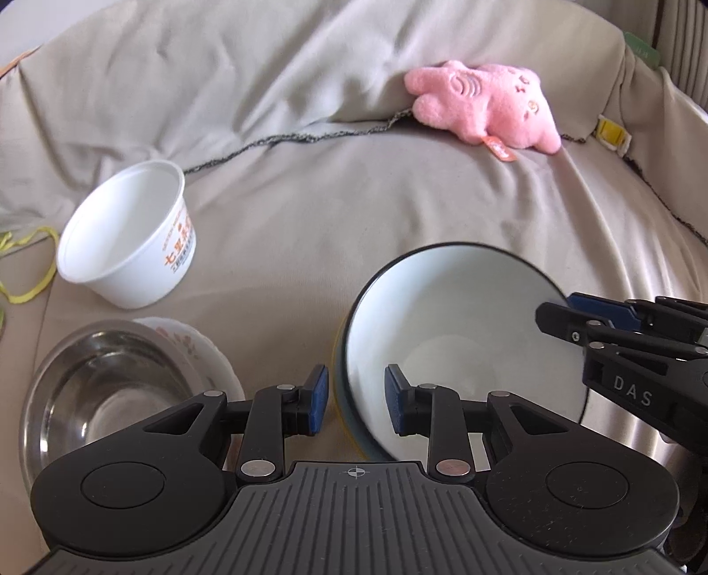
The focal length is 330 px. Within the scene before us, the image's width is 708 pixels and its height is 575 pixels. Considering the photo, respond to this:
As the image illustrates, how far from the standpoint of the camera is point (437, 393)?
3.81 inches

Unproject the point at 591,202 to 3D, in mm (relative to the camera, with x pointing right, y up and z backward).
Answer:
(303, 114, -334)

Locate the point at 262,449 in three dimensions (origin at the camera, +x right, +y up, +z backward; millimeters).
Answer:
(-21, -36, -68)

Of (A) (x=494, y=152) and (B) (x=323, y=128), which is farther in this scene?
(B) (x=323, y=128)

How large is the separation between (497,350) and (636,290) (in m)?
0.26

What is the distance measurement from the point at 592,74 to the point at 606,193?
0.31 m

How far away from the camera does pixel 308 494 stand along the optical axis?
5.4 centimetres

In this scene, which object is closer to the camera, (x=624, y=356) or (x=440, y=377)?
(x=624, y=356)

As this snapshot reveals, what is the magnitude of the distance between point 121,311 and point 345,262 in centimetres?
22.8

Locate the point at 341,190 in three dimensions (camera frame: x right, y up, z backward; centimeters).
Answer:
(-1.4, 11.1, -35.0)

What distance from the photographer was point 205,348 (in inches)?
8.28

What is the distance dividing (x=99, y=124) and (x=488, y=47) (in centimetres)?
60.0

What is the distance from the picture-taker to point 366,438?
12.9 cm

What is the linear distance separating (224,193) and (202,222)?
5.0 cm

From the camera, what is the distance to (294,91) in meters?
0.38

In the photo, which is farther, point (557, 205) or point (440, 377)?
point (557, 205)

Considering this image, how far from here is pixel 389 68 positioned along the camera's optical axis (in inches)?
15.37

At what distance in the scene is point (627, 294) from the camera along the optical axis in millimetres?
267

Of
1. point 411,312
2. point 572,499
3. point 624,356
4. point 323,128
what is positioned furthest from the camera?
point 323,128

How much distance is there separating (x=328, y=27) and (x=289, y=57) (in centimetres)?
6.5

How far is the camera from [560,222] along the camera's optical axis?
331 millimetres

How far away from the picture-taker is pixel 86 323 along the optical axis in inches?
10.39

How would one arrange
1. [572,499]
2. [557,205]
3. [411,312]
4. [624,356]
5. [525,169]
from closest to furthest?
1. [572,499]
2. [624,356]
3. [411,312]
4. [557,205]
5. [525,169]
